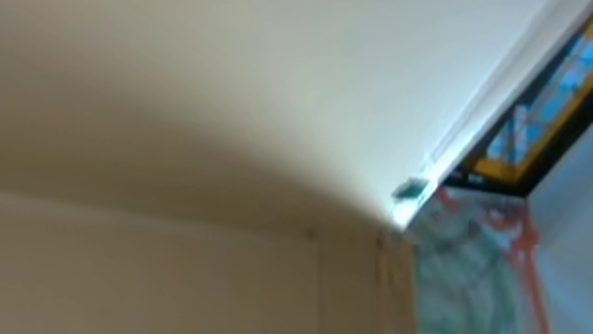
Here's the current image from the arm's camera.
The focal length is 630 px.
Input: The point at (148, 284) or the point at (232, 53): which one is nearer the camera? Answer in a sentence.
Output: Looking at the point at (148, 284) and the point at (232, 53), the camera sits closer to the point at (232, 53).
Input: The point at (181, 228) or the point at (459, 199): which one is nearer the camera? Answer in a sentence.
Output: Looking at the point at (181, 228) and the point at (459, 199), the camera sits closer to the point at (181, 228).
Input: The point at (154, 144) or the point at (364, 235): which one is nearer the camera? Answer in a sentence.
Output: Looking at the point at (154, 144) and the point at (364, 235), the camera sits closer to the point at (154, 144).
Input: If you stretched a string from the point at (232, 53) straight to the point at (459, 199), how long would it be? Round it. Answer in a sentence.
Output: distance from the point at (232, 53) to the point at (459, 199) is roughly 2.44 meters
Input: 0.4 meters: is the point at (292, 298) farther than that from the camera? (yes/no)
Output: yes
Input: how far is it the point at (181, 228) to the point at (154, 144)
Round it. Answer in a sentence.
Output: The Euclidean distance from the point at (181, 228) to the point at (154, 144) measures 0.17 meters.
